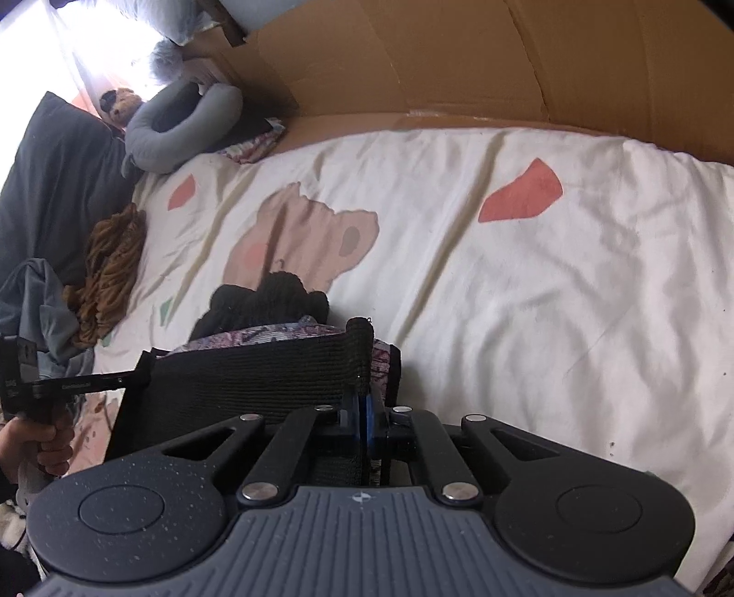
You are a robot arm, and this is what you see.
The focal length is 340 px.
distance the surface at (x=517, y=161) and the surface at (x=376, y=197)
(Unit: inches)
The distance is about 5.5 in.
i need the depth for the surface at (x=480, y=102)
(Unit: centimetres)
Looks like 33.6 cm.
